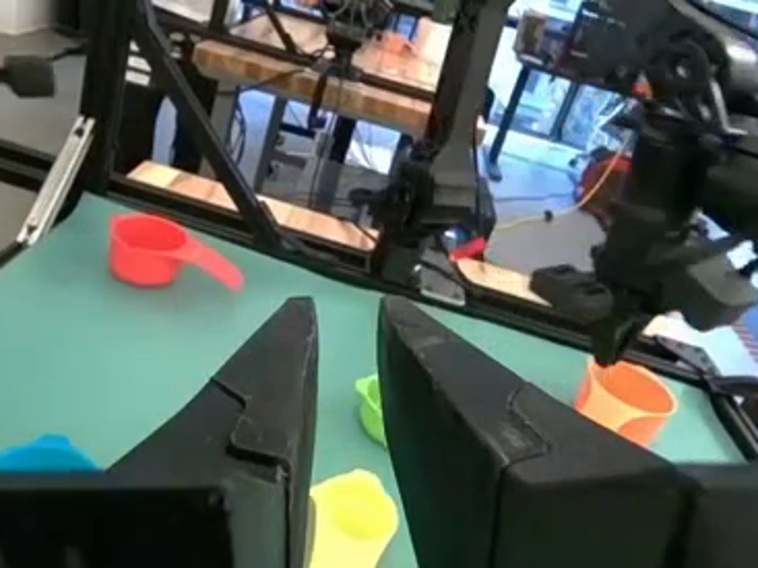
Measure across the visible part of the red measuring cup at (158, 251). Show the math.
Real size ≈ 10.9 cm
Edges: (112, 249), (219, 254)
Apparent size = √((219 - 112)² + (254 - 249)²) = 107 px
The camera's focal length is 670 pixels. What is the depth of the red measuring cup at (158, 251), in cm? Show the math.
Depth = focal length · real size / apparent size = 670 · 10.9 / 107 = 68.3 cm
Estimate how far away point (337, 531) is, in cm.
45.7
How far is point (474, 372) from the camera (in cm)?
7.7
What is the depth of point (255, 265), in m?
0.765
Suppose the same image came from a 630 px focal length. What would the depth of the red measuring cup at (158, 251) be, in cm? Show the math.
Depth = focal length · real size / apparent size = 630 · 10.9 / 107 = 64.2 cm
